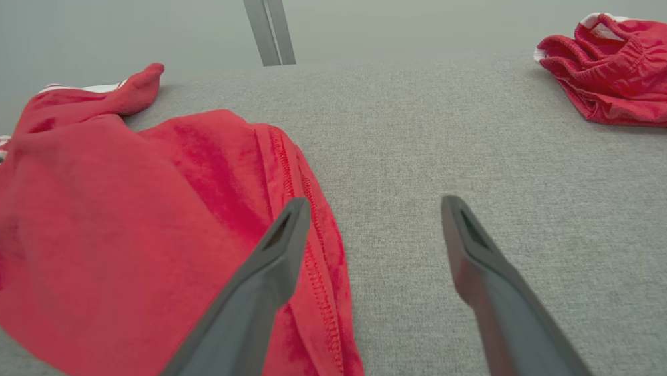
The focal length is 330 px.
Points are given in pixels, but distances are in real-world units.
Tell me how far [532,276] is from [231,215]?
173 mm

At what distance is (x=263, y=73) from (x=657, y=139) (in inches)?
15.52

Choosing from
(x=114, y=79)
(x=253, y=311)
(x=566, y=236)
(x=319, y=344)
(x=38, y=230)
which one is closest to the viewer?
(x=253, y=311)

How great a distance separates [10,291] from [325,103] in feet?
0.848

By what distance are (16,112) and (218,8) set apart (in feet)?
1.365

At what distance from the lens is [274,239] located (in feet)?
0.304

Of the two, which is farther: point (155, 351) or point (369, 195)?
point (369, 195)

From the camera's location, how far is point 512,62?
35.2cm

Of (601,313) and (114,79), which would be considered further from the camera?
(114,79)

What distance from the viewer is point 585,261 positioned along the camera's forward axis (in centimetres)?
16.3

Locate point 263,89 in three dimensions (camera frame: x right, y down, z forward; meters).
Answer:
(-0.075, -0.107, 0.363)

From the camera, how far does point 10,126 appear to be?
388mm

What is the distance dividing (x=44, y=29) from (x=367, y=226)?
94.7cm

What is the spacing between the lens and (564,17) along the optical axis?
2.041 ft

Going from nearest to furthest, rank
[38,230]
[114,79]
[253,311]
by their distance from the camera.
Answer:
[253,311] < [38,230] < [114,79]

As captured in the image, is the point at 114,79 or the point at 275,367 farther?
the point at 114,79

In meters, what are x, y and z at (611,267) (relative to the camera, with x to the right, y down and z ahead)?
(0.145, 0.042, 0.159)

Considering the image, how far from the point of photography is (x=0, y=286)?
204 mm

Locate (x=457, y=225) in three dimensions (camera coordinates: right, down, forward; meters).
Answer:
(0.035, 0.011, 0.092)

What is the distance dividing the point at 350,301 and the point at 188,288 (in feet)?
0.253

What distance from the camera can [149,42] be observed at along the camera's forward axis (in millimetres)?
751

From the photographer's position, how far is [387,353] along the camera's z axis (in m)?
0.151

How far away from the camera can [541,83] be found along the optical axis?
0.992ft
